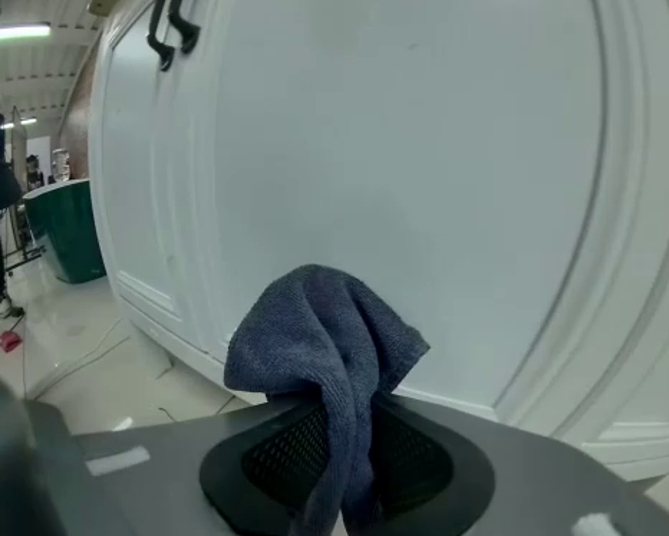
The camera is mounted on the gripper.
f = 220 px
Query: Would you say the cloth at (x=325, y=348) sits under 18 cm away from the camera?
Result: Yes.
Query: Where along the depth axis is the spot at (x=279, y=268), counting from the camera, in centimeters? Digits only.
Result: 12.6
Query: Give the range difference of the spot at (x=376, y=306) relative to the spot at (x=465, y=224). In centimeters, please. Digits only.
Result: 2.8
Query: If you measured straight from the spot at (x=259, y=335) to the cloth at (x=325, y=348) with a ruler, what would you get, in centimeters? Digits only.
Result: 3.2
Query: Could you check if the spot at (x=228, y=140) is closer to the camera than 30 cm?
Result: Yes.
Query: For this image, determine the depth of the spot at (x=264, y=324). In centimeters, please. Digits only.
Result: 10.1
